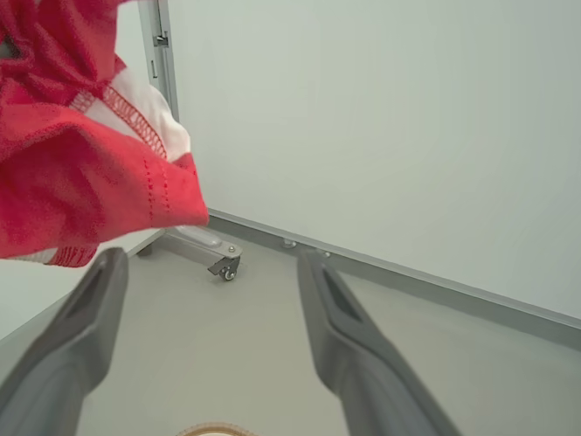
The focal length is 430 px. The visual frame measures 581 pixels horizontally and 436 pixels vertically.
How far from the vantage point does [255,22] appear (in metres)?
0.823

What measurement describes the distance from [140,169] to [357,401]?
10.0 cm

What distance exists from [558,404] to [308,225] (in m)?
0.524

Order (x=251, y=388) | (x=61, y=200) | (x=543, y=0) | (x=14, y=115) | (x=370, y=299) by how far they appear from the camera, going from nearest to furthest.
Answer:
(x=14, y=115), (x=61, y=200), (x=543, y=0), (x=251, y=388), (x=370, y=299)

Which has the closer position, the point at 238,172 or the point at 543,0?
the point at 543,0

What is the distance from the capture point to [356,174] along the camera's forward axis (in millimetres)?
885

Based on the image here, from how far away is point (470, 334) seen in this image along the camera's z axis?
0.889 m

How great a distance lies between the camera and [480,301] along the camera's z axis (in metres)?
0.902

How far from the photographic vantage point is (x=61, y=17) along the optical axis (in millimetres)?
115

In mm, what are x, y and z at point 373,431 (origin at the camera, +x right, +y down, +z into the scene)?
(13, 34, 71)

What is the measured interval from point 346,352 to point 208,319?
83.0 centimetres

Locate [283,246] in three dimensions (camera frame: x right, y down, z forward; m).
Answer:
(-0.020, 0.073, 1.103)

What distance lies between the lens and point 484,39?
0.699 m

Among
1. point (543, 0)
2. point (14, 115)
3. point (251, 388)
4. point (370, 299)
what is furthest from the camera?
point (370, 299)

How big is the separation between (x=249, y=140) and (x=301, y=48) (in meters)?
0.225

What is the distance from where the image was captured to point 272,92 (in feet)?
2.871

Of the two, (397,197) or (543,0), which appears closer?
(543,0)

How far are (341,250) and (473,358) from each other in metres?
0.313

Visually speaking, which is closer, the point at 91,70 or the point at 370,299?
the point at 91,70

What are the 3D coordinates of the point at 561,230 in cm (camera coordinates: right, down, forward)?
(42.3, 2.0, 77.8)

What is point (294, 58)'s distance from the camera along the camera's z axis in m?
0.824

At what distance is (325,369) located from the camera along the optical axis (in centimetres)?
9.0
